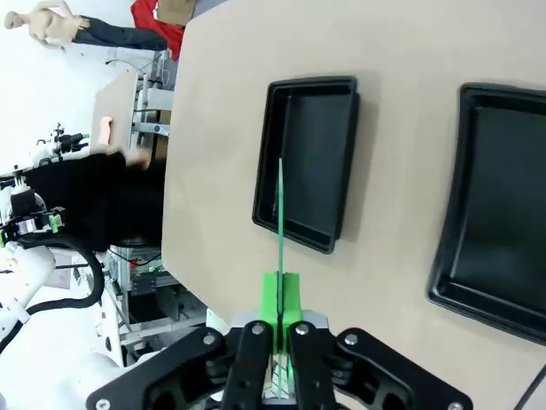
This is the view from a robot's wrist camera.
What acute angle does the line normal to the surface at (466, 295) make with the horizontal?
Roughly 14 deg.

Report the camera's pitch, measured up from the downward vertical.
Roughly 47 deg.

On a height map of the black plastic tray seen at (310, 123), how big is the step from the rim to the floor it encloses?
Roughly 3.1 cm.

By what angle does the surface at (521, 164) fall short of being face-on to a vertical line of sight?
Roughly 0 deg.

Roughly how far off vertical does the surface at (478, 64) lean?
Roughly 90 deg.

